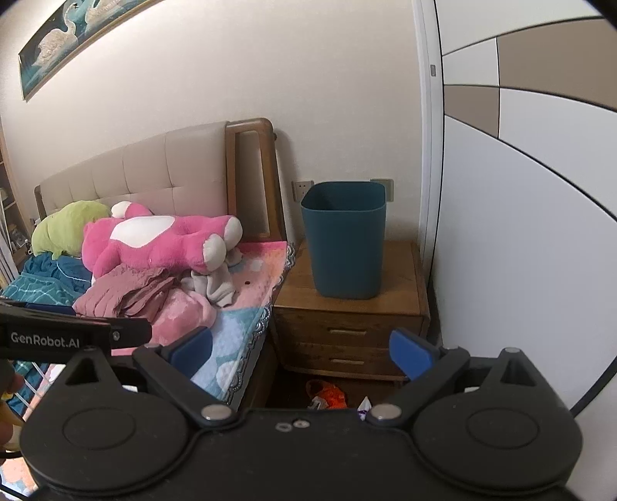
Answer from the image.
Question: At what distance from the camera does the point at x=452, y=195 appear? No need to be exact.
Answer: 75 cm

Question: At what distance from the camera does the orange wrapper near x=328, y=392 appear? No need to be exact.
Answer: 104 cm

Question: At what distance from the camera does the point at x=501, y=80 appear? No need to be exact.
Answer: 32 cm

Question: At what distance from the camera does the point at x=120, y=261 appear? No need to be exact.
Answer: 85 cm

Question: At what distance from the camera does the point at x=125, y=279 appear? No need to be exact.
Answer: 73 cm

Question: At what distance from the camera does the point at x=196, y=70 appear? No need to be exact.
Answer: 85 cm

Question: Which is at a greater distance from the camera, the point at x=334, y=347 or the point at x=457, y=246?
Answer: The point at x=334, y=347

